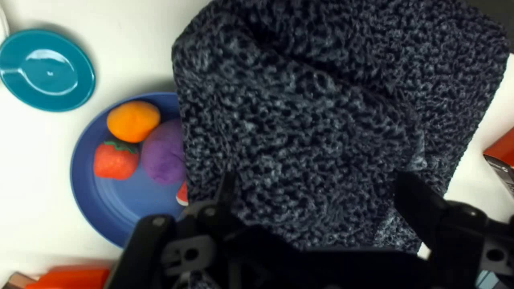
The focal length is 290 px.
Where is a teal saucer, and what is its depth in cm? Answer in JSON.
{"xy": [47, 72], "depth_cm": 34.6}
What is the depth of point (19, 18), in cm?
32.9
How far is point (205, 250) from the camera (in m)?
0.115
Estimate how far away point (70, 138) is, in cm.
38.7
